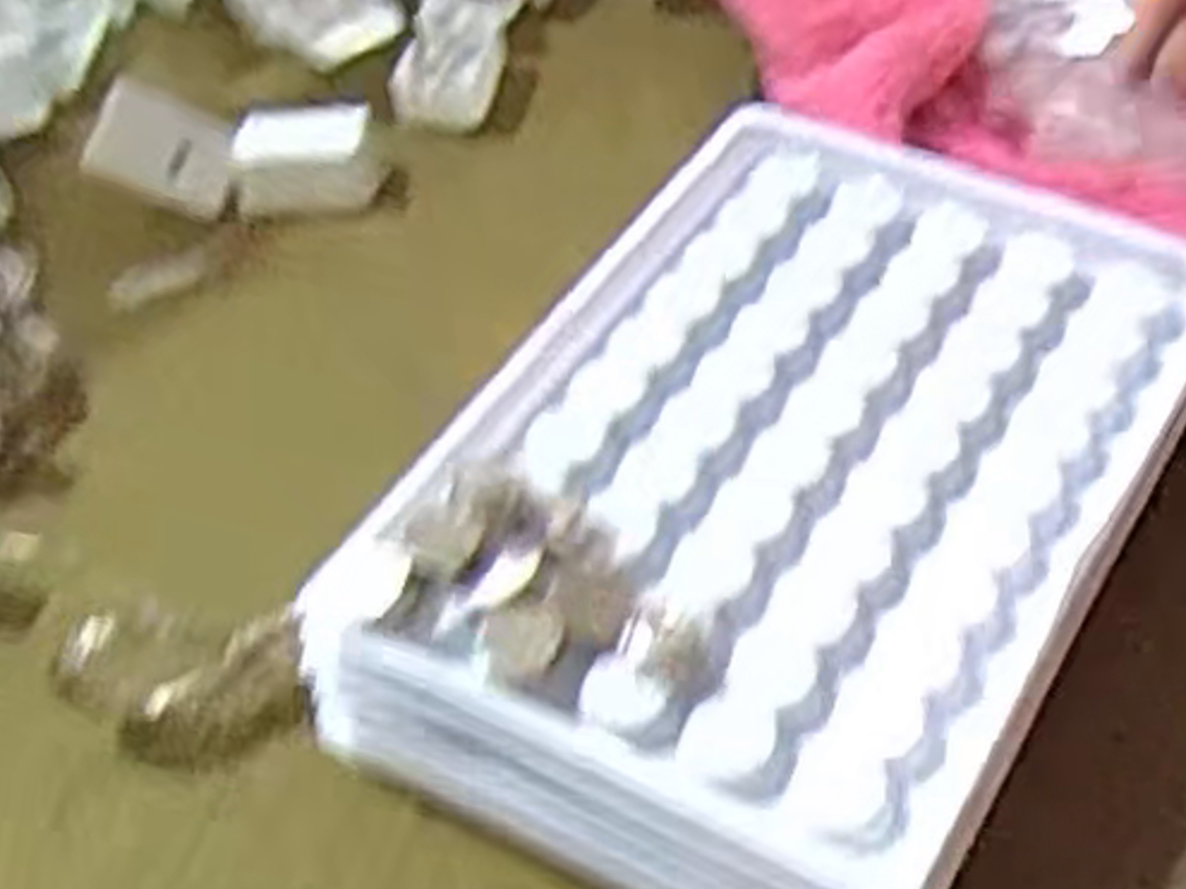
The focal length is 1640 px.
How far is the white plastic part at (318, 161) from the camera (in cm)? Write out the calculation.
Edges: (229, 167), (388, 167)
Real size ≈ 3.1 cm
Size in pixels = 388 - 229 = 159 px
Depth = focal length · real size / size in pixels = 1640 · 3.1 / 159 = 32.0 cm
